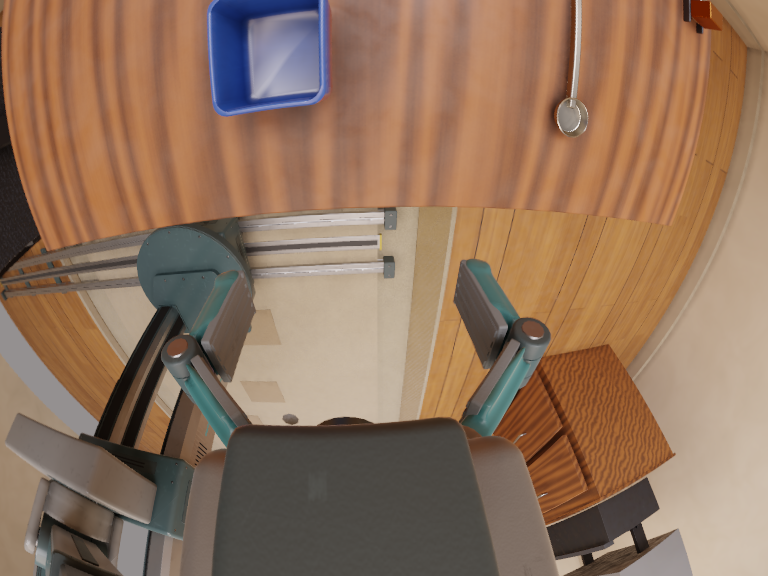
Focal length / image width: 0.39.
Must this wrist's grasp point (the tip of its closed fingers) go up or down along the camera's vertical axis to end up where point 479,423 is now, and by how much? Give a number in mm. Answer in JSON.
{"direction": "down", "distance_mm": 39}

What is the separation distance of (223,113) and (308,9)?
0.328ft

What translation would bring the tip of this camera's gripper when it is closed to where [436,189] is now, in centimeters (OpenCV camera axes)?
(5.8, -8.2, 10.7)

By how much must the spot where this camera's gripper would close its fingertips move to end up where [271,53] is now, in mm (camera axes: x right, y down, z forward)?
(-66, -165, 23)

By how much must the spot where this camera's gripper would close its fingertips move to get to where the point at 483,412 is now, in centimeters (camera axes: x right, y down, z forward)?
(4.2, 3.6, -6.0)

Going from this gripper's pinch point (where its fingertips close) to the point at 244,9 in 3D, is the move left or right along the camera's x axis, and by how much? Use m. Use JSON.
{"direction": "left", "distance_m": 0.075}

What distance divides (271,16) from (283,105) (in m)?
0.09

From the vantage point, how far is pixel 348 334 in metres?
1.33

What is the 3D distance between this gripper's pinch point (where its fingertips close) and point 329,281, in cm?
102.5

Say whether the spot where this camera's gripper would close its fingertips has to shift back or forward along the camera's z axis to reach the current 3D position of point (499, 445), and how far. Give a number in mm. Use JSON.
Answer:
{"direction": "back", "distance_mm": 84}

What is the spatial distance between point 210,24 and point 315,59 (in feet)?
0.27

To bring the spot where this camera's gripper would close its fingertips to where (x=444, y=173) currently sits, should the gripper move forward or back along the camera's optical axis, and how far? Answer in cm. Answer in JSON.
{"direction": "forward", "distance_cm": 9.8}

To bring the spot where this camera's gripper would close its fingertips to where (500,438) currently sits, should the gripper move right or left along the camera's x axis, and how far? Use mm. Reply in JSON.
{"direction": "right", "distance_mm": 39}

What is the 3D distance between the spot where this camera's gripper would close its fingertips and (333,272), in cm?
98.0

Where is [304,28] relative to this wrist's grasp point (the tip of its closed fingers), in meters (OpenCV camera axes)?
(-0.041, -0.180, 0.015)

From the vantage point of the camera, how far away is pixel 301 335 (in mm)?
1307

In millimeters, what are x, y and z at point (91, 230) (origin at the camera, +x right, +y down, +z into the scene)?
(-320, -63, 215)

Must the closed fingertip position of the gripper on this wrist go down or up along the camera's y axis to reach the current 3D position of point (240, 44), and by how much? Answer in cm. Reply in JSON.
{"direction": "up", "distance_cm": 16.8}

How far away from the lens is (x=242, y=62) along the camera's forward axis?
15.5cm

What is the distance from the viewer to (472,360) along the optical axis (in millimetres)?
1582
